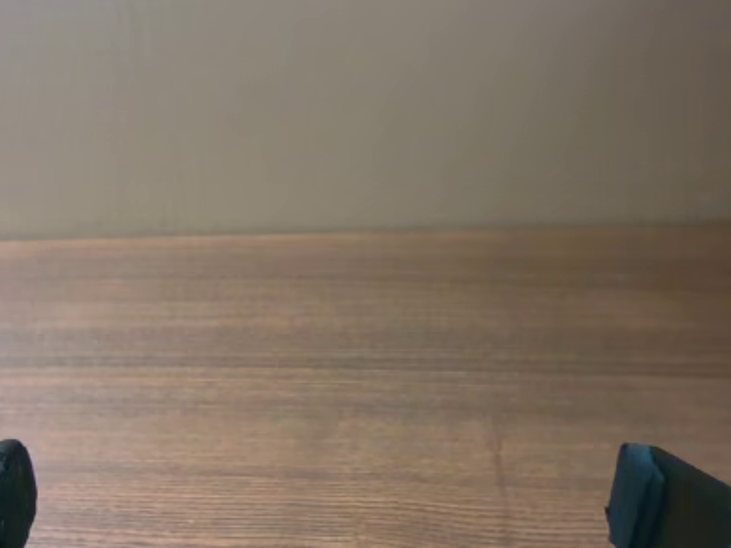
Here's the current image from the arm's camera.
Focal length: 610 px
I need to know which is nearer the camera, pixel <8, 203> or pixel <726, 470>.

Pixel <726, 470>

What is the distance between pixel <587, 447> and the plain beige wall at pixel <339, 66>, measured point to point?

0.384 meters

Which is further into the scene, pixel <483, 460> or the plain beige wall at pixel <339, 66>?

The plain beige wall at pixel <339, 66>

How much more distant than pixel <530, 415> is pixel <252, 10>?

0.153 meters

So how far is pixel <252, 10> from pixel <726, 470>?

0.491 meters

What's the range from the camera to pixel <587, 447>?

0.355 meters

